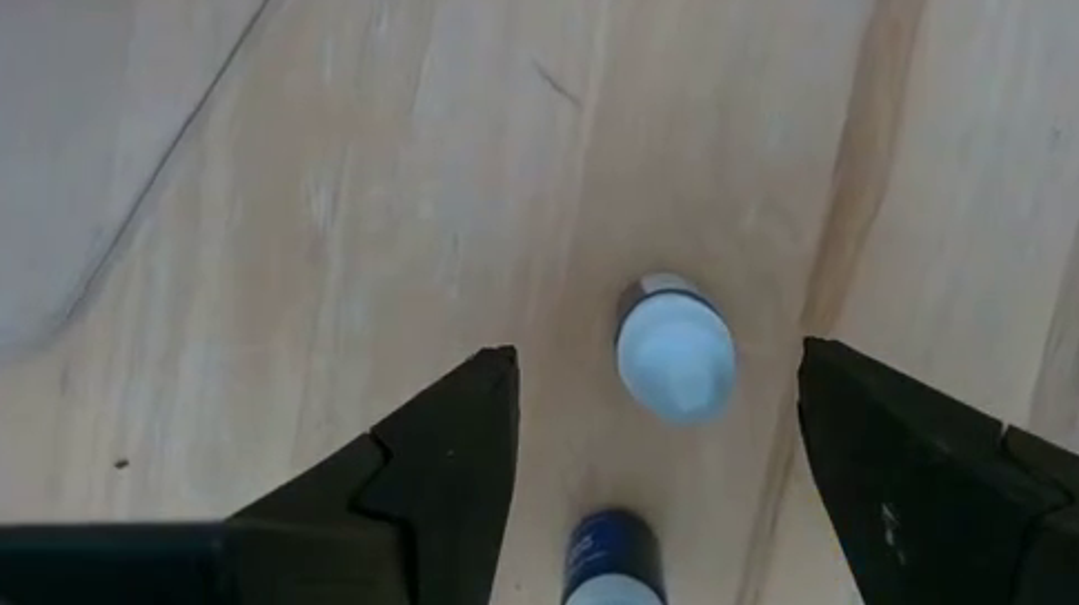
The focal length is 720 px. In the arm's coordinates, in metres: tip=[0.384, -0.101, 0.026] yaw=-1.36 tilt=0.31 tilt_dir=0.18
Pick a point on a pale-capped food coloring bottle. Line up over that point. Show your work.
Pale-capped food coloring bottle: at (672, 354)
Going straight down, the gripper lands at: (653, 359)
Offset right in the picture ≈ 0.002 m
Offset up in the picture ≈ 0.003 m
Picture right, in the arm's axes = (cos(yaw), sin(yaw)) = (cos(-1.36), sin(-1.36)) = (0.209, -0.978)
Picture up, in the arm's axes = (-sin(yaw), cos(yaw)) = (0.978, 0.209)
Move = offset right · picture right + offset up · picture up = 0.002 · (0.209, -0.978) + 0.003 · (0.978, 0.209) = (0.003, -0.001) m
Target = tip + move = (0.384, -0.101) + (0.003, -0.001) = (0.387, -0.102) m
Distance to move = √(0.003² + (-0.001)²) = 0.003 m
Lined up before the move (within 0.02 m)? 0.003 < 0.02, so yes
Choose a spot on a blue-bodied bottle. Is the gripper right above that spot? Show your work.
Blue-bodied bottle: at (610, 572)
Going straight down, the gripper lands at: (653, 359)
Offset right in the picture ≈ -0.006 m
Offset up in the picture ≈ -0.037 m
Picture right, in the arm's axes = (cos(yaw), sin(yaw)) = (cos(-1.36), sin(-1.36)) = (0.209, -0.978)
Picture up, in the arm's axes = (-sin(yaw), cos(yaw)) = (0.978, 0.209)
Move = offset right · picture right + offset up · picture up = -0.006 · (0.209, -0.978) + (-0.037) · (0.978, 0.209) = (-0.037, -0.002) m
Target = tip + move = (0.384, -0.101) + (-0.037, -0.002) = (0.347, -0.103) m
Distance to move = √((-0.037)² + (-0.002)²) = 0.037 m
Lined up (within 0.02 m)? 0.037 ≥ 0.02, so no
